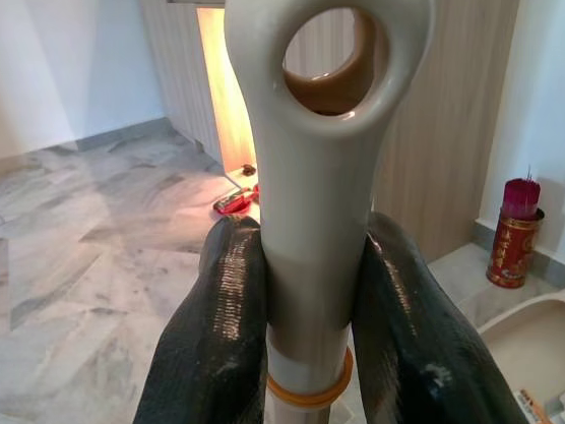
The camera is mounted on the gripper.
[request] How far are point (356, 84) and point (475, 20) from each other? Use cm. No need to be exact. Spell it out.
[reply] One hundred one centimetres.
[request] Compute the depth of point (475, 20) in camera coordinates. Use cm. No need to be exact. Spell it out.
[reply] Ninety-one centimetres.
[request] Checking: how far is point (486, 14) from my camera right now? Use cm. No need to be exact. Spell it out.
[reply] Ninety-two centimetres.
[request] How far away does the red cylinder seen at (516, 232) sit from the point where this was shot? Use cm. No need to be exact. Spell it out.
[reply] One hundred four centimetres.
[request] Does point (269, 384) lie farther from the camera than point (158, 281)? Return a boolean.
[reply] False
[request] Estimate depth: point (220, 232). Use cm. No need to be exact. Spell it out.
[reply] Nine centimetres.
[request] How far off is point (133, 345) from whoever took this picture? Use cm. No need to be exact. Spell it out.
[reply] One hundred seven centimetres.
